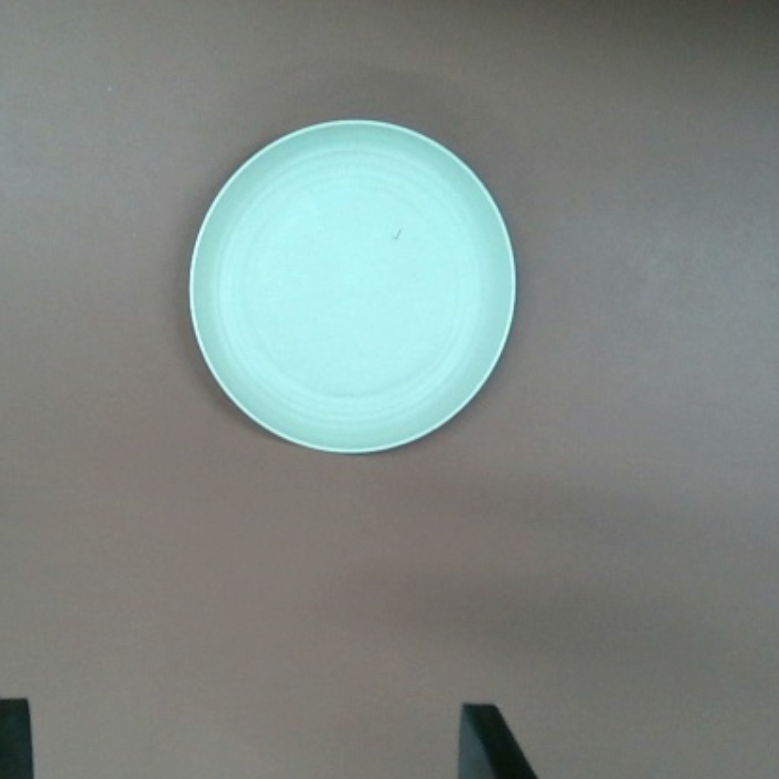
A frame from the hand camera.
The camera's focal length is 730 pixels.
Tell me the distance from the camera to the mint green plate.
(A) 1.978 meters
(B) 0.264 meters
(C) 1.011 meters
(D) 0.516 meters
(D)
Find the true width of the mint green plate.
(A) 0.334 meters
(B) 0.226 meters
(B)
